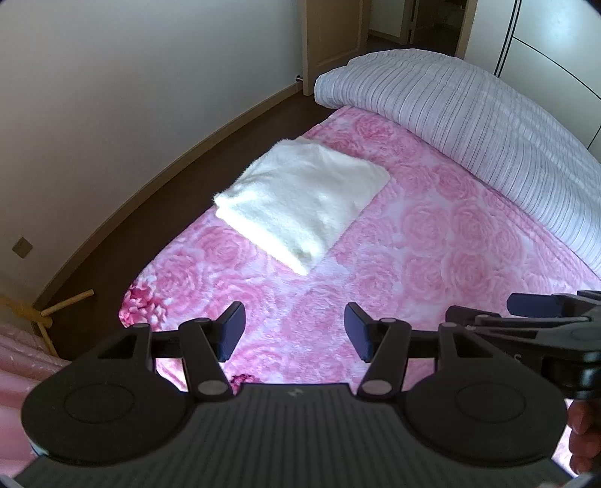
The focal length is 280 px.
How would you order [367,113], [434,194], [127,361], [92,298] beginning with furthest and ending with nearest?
1. [92,298]
2. [367,113]
3. [434,194]
4. [127,361]

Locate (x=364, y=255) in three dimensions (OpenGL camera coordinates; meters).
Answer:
(0.132, -0.022, -0.520)

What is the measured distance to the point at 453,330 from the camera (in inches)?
3.35

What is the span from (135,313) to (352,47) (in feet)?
7.37

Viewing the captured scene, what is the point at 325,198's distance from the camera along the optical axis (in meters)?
0.55

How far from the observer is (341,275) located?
0.50 metres

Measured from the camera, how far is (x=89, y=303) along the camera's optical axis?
3.440ft

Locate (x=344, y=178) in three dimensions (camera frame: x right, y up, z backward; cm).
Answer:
(10.9, 14.3, -59.5)

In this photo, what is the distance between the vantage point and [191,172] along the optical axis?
140.5cm

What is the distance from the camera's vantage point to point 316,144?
25.04 inches

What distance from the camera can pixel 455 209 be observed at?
0.58 metres

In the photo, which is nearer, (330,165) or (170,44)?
(330,165)

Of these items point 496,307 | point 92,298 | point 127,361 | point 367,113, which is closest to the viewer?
point 127,361

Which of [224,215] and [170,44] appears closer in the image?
[224,215]

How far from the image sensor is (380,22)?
7.773 feet

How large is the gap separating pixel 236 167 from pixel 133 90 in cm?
67.8

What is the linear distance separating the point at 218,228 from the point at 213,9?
1.13 meters

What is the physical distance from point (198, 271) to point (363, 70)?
0.75 metres

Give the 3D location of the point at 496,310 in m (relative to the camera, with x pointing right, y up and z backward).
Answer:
(0.415, -0.136, -0.453)

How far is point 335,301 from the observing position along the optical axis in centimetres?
47.5

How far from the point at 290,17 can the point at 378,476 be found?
6.070ft

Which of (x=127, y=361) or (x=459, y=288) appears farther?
(x=459, y=288)

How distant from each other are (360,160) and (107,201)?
1.18m
